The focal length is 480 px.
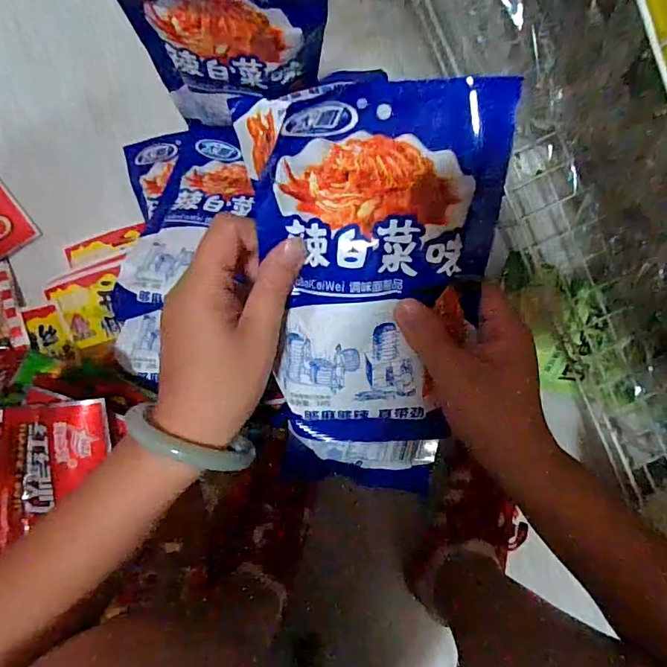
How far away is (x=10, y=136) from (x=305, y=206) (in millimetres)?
416

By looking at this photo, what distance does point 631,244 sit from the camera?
49.0cm

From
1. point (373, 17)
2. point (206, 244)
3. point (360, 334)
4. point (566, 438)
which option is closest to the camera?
point (206, 244)

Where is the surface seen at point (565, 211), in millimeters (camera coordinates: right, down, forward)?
(251, -132, 519)

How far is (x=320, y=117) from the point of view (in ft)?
0.886

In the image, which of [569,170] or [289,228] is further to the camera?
[569,170]

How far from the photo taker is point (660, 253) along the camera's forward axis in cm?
47.4

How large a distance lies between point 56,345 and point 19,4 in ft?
1.154

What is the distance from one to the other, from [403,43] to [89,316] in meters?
0.419

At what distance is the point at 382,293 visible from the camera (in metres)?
0.274

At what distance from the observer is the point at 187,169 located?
473mm

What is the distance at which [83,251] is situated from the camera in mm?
491

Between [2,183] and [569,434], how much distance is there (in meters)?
0.678

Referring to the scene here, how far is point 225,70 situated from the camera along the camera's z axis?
0.375 m

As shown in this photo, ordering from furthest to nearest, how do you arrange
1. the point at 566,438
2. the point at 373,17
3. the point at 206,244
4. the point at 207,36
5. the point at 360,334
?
1. the point at 566,438
2. the point at 373,17
3. the point at 207,36
4. the point at 360,334
5. the point at 206,244

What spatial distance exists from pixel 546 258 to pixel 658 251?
106 millimetres

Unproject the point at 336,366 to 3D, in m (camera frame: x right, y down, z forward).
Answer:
(0.002, 0.020, 0.286)

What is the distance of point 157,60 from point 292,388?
0.287 meters

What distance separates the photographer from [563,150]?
495 mm

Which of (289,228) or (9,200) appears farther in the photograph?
(9,200)

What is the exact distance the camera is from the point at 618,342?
518mm

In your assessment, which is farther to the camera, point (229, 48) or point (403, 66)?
point (403, 66)

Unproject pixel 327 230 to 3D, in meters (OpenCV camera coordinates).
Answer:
(-0.003, -0.057, 0.264)
